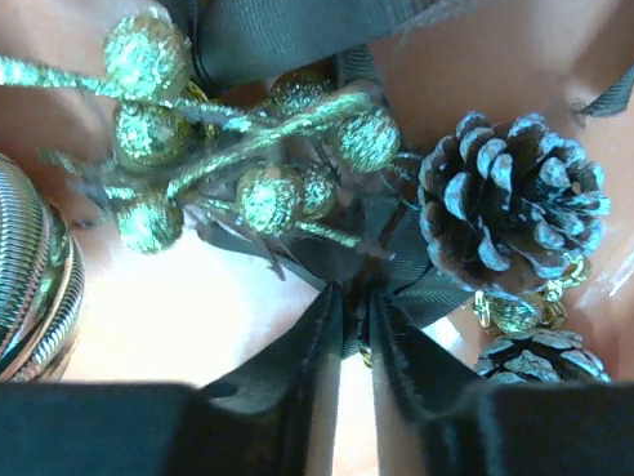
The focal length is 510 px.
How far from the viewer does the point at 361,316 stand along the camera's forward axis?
144 mm

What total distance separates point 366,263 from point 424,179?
35mm

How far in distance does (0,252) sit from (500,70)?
11.6 cm

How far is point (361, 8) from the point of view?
0.301 ft

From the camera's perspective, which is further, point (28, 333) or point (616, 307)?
point (616, 307)

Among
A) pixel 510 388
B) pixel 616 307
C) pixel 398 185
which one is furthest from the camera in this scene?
pixel 616 307

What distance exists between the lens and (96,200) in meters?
0.138

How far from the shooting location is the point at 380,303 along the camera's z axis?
125mm

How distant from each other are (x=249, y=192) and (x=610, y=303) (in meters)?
0.114

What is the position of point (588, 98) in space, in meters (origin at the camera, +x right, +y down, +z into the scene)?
(0.064, -0.033, 0.114)

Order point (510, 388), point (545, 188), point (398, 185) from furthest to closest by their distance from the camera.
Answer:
point (398, 185), point (545, 188), point (510, 388)

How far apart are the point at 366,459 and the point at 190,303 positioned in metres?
0.106

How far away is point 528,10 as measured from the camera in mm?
104

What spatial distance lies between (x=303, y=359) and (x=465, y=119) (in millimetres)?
62

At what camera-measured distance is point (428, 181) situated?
0.108 metres

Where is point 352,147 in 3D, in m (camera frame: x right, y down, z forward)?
(0.008, -0.019, 0.105)

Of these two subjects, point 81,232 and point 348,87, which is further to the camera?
point 81,232

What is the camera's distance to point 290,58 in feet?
0.319

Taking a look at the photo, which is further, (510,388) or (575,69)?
(575,69)

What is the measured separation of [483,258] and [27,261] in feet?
0.326

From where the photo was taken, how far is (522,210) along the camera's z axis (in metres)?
0.104

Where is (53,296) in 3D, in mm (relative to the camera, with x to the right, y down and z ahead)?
(-62, 14, 123)

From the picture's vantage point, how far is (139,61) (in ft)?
0.309
